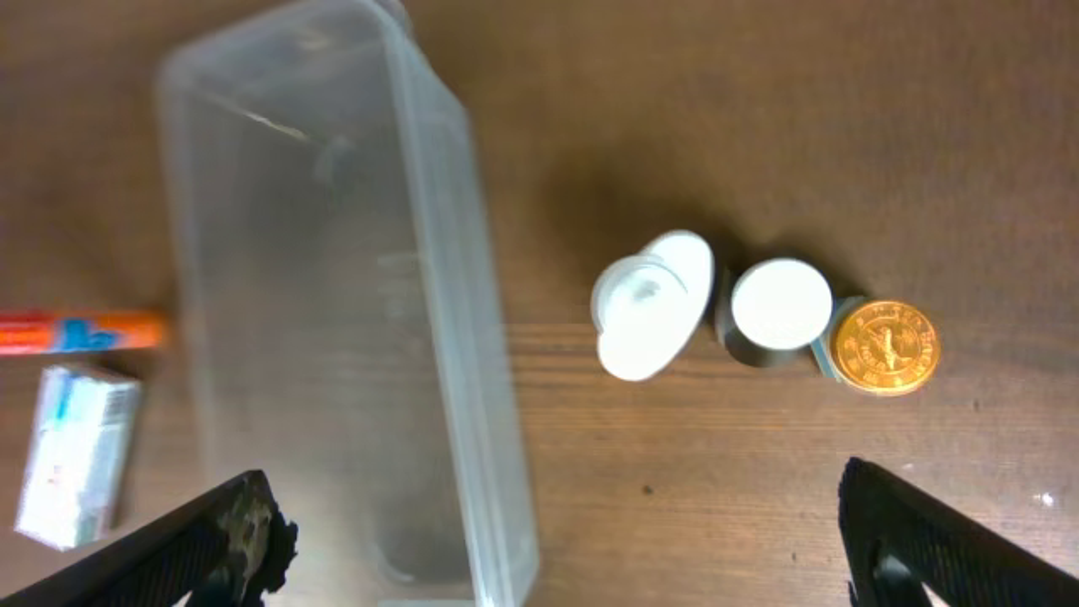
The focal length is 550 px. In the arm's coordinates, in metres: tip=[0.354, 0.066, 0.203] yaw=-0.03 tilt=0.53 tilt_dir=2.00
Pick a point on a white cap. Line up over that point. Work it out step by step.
White cap: at (653, 287)
Spot straight below the gripper: (634, 382)
Error right in the picture ~ 0.017 m
Error up in the picture ~ 0.043 m
Picture right, in the arm's axes = (cos(yaw), sin(yaw)) = (cos(-0.03), sin(-0.03)) = (1.000, -0.030)
Picture up, in the arm's axes = (-sin(yaw), cos(yaw)) = (0.030, 1.000)
Move = error right * picture right + error up * picture up = 0.017 * (1.000, -0.030) + 0.043 * (0.030, 1.000) = (0.018, 0.042) m
New position = tip + move = (0.354, 0.066) + (0.018, 0.042) = (0.372, 0.108) m
Length of the move = sqrt(0.018**2 + 0.042**2) = 0.046 m
Lined up before the move (within 0.02 m)? 0.046 >= 0.02, so no
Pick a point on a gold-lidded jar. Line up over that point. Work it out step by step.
Gold-lidded jar: at (885, 339)
Spot straight below the gripper: (634, 382)
Error right in the picture ~ 0.107 m
Error up in the picture ~ 0.025 m
Picture right, in the arm's axes = (cos(yaw), sin(yaw)) = (cos(-0.03), sin(-0.03)) = (1.000, -0.030)
Picture up, in the arm's axes = (-sin(yaw), cos(yaw)) = (0.030, 1.000)
Move = error right * picture right + error up * picture up = 0.107 * (1.000, -0.030) + 0.025 * (0.030, 1.000) = (0.108, 0.022) m
New position = tip + move = (0.354, 0.066) + (0.108, 0.022) = (0.462, 0.088) m
Length of the move = sqrt(0.108**2 + 0.022**2) = 0.110 m
Lined up before the move (within 0.02 m)? 0.110 >= 0.02, so no
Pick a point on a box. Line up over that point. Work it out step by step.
Box: at (88, 398)
Spot straight below the gripper: (634, 382)
Error right in the picture ~ -0.373 m
Error up in the picture ~ -0.021 m
Picture right, in the arm's axes = (cos(yaw), sin(yaw)) = (cos(-0.03), sin(-0.03)) = (1.000, -0.030)
Picture up, in the arm's axes = (-sin(yaw), cos(yaw)) = (0.030, 1.000)
Move = error right * picture right + error up * picture up = -0.373 * (1.000, -0.030) + (-0.021) * (0.030, 1.000) = (-0.374, -0.010) m
New position = tip + move = (0.354, 0.066) + (-0.374, -0.010) = (-0.020, 0.056) m
Length of the move = sqrt((-0.374)**2 + (-0.010)**2) = 0.374 m
Lined up before the move (within 0.02 m)? 0.374 >= 0.02, so no
